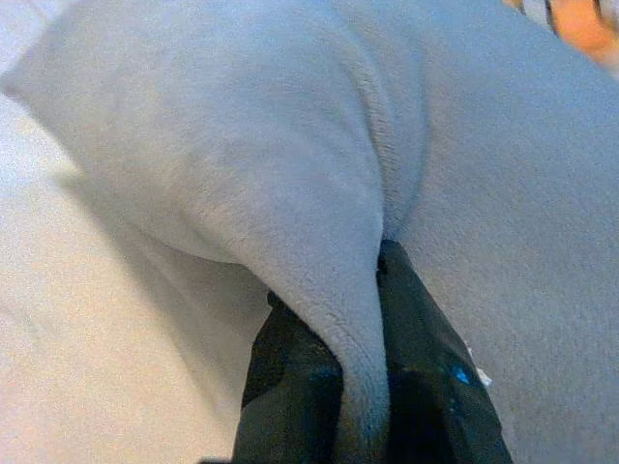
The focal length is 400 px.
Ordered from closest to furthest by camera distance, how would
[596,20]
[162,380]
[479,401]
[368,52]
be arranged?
1. [479,401]
2. [368,52]
3. [162,380]
4. [596,20]

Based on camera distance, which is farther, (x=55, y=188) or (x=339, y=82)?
(x=55, y=188)

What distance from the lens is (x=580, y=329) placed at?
0.081 metres

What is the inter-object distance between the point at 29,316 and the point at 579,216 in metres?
0.275

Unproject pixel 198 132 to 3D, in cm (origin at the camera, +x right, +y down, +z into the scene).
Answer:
(-2.2, -1.9, 7.5)

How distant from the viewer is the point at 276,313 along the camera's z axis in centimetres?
6.2

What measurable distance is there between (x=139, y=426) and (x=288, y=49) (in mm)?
198

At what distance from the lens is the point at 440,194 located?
3.95 inches

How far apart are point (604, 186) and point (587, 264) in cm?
2.3

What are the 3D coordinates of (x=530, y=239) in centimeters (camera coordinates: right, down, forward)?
(5.1, 0.2, 9.2)

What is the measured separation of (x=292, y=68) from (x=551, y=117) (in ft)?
0.239

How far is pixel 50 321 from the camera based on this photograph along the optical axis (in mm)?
232

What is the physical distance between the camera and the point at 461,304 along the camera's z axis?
0.087 meters

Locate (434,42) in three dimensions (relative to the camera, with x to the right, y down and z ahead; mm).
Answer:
(35, -54, 112)

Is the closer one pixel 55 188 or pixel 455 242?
pixel 455 242

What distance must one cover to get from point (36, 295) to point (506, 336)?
0.867ft

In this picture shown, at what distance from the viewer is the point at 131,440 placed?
197mm

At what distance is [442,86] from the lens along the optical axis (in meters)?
0.110

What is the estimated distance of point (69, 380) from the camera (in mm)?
212

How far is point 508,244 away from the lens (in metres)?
0.092

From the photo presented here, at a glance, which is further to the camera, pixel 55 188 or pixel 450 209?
pixel 55 188

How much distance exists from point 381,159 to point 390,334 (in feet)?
0.148

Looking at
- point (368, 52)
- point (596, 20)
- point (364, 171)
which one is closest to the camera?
point (364, 171)
